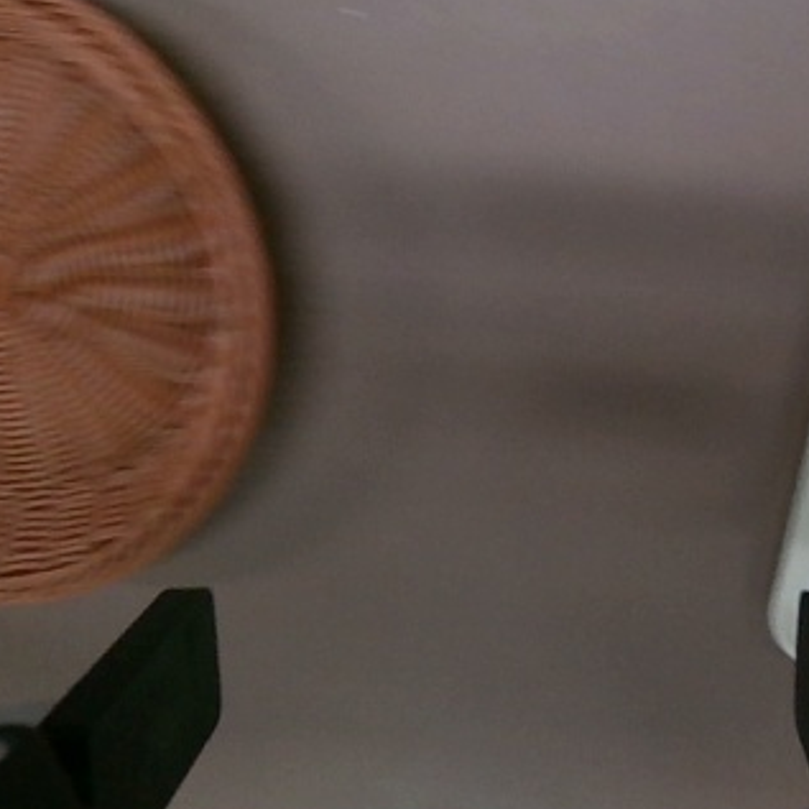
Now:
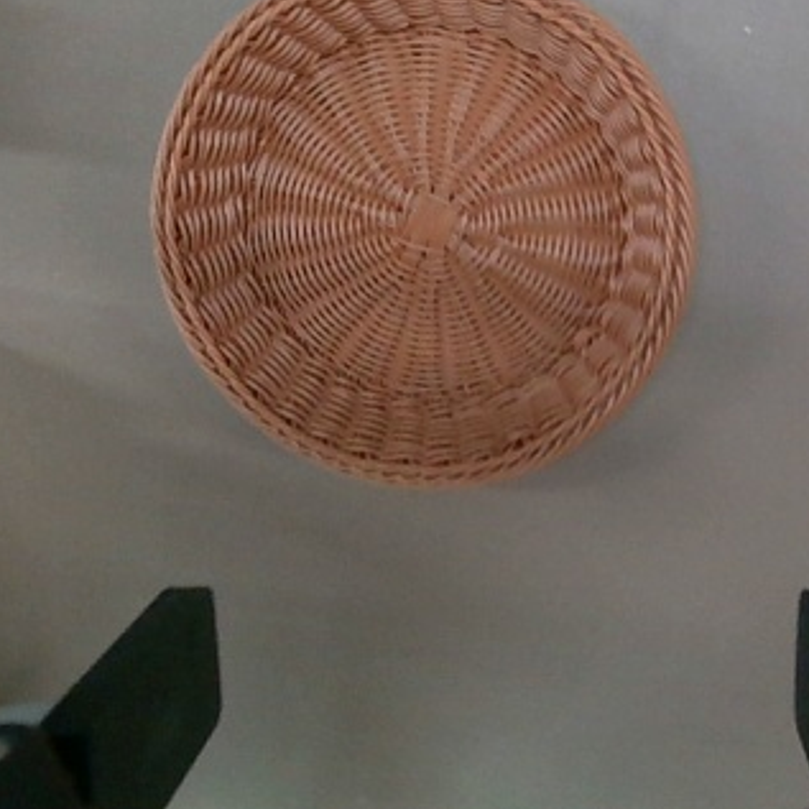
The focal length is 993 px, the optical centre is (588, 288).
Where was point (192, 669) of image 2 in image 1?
on the gripper
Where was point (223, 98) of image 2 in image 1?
out of view
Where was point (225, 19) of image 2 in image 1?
out of view
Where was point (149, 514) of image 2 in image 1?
out of view
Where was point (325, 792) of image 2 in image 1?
out of view
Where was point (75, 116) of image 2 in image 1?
out of view
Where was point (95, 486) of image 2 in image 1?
out of view
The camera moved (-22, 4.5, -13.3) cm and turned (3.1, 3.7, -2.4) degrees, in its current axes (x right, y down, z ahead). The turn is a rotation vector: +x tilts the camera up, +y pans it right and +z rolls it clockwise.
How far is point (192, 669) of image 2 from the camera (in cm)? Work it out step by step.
Same point in image 1: it moves with the camera, so can't triangulate
Estimated depth ~ 14.1 cm
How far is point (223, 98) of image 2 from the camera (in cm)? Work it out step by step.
Same point in image 1: out of view, so can't triangulate
Estimated depth ~ 52.9 cm
